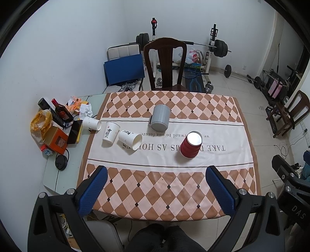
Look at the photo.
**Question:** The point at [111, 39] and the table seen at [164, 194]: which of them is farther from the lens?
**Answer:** the point at [111, 39]

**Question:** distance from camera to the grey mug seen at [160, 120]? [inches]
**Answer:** approx. 19.2 in

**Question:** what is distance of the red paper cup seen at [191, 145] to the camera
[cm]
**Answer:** approx. 39.7 cm

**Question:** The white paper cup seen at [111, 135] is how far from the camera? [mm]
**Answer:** approx. 494 mm

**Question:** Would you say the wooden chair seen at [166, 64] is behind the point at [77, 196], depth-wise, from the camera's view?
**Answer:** yep

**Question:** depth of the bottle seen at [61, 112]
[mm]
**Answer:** approx. 532 mm

